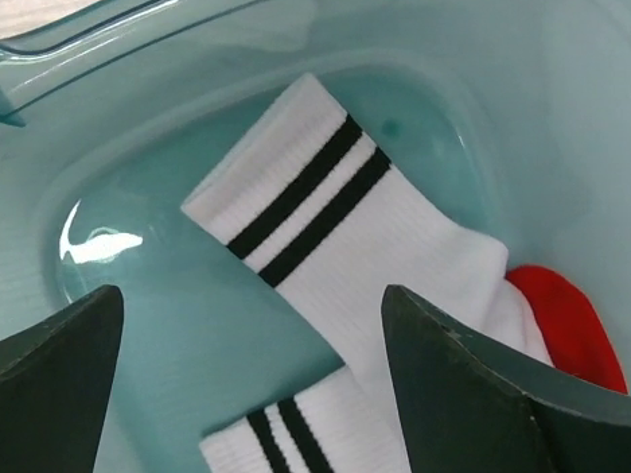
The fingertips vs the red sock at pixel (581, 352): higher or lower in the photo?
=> higher
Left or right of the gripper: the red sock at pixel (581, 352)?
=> right
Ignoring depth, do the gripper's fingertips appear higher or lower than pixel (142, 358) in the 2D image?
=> higher
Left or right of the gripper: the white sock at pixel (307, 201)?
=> right
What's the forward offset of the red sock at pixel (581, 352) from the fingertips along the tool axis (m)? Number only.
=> 0.021
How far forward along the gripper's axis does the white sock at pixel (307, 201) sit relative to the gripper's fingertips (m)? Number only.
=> 0.071
